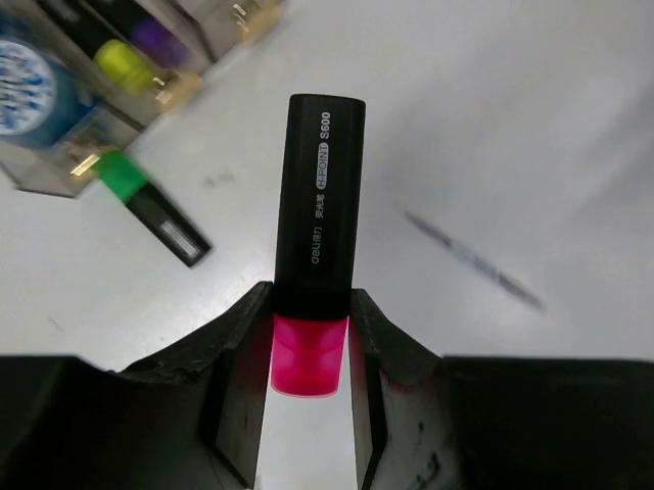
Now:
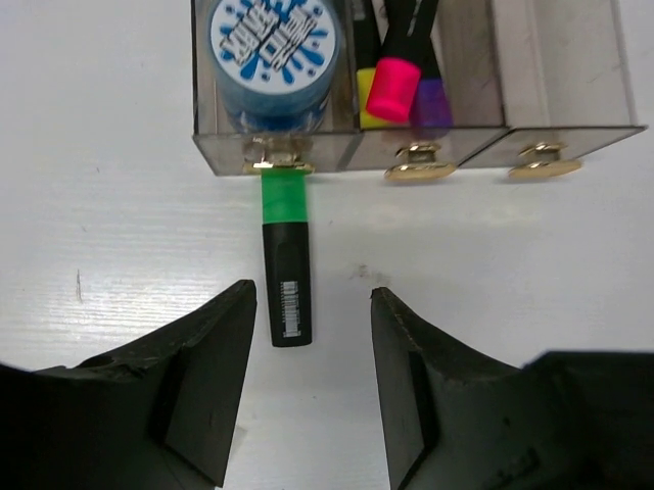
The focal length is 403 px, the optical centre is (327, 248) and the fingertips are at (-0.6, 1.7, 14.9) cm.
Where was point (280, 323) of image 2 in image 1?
[181, 251]
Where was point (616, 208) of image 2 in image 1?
out of view
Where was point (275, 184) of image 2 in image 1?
[111, 172]
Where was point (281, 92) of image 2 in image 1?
[43, 119]
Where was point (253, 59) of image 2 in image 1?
[5, 113]
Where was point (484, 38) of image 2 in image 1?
out of view
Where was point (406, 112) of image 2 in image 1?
[143, 65]
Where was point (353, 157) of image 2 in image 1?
[135, 119]
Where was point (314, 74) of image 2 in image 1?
[51, 92]
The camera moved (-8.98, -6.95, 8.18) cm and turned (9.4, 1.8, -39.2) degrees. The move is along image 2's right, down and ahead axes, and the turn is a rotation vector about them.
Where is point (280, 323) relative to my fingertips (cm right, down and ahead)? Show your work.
In image 1: (181, 251)
Lens distortion: small
Without the rotation = (181, 251) rotated by (-9.4, -1.8, 39.2) degrees = (178, 215)
Parallax in y = 215 - 323 = -108 px
Pixels from centre = 215 - 248 = -33 px
Depth = (focal length * move down - pixels from centre * move ahead) / parallax = (403 * (-6.95) - (-33) * 8.18) / (-108) = (-2800.85 - (-269.94)) / (-108) = -2530.91 / (-108) = 23.4 cm
Right of the camera = (x - centre x) * depth / focal length = (280 - 327) * 23.4 / 403 = -2.7 cm
Down from the camera = (y - centre y) * depth / focal length = (323 - 248) * 23.4 / 403 = 4.4 cm
Offset = (right, down, depth) - fingertips = (-2.7, 4.4, 23.4) - (-0.6, 1.7, 14.9) = (-2.1, 2.7, 8.5) cm
Between the fingers? no
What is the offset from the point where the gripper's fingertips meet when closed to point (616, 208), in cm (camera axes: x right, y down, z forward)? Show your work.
In image 1: out of view, so can't triangulate
Estimated depth ≈ 28.0 cm
Right of the camera ≈ 20.4 cm
Down from the camera ≈ -2.8 cm
Offset = (right, down, depth) - fingertips = (20.4, -2.8, 28.0) - (-0.6, 1.7, 14.9) = (21.0, -4.5, 13.1) cm
Between the fingers? no
